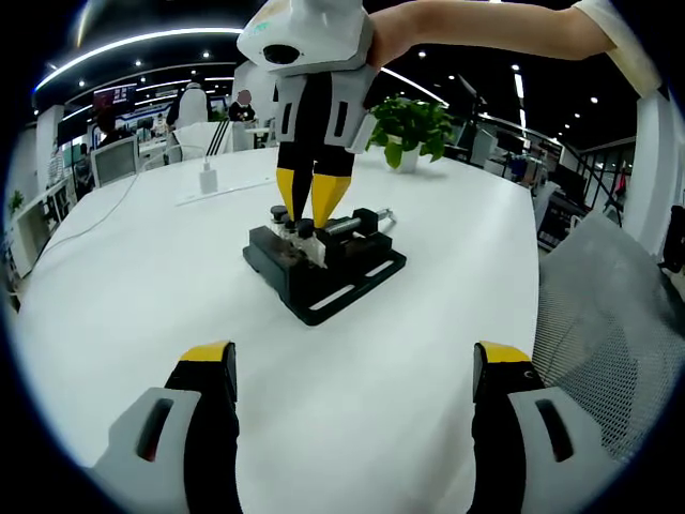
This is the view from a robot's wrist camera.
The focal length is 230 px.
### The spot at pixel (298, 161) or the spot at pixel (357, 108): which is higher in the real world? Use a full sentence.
Of the spot at pixel (298, 161) and the spot at pixel (357, 108), the spot at pixel (357, 108) is higher.

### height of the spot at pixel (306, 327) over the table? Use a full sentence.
Measured up from the table, the spot at pixel (306, 327) is at 0 millimeters.

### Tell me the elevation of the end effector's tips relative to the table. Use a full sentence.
The fingertips are 41 millimeters off the table.

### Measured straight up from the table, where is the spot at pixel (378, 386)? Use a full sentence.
Relative to the table, the height of the spot at pixel (378, 386) is 0 millimeters.

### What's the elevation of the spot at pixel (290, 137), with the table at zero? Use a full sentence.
Measured up from the table, the spot at pixel (290, 137) is at 136 millimeters.

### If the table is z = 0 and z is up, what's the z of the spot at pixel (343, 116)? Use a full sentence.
Relative to the table, the height of the spot at pixel (343, 116) is 156 millimeters.

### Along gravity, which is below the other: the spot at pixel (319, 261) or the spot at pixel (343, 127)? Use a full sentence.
The one that's lower is the spot at pixel (319, 261).

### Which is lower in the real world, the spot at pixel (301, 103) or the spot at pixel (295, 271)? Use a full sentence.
The one that's lower is the spot at pixel (295, 271).

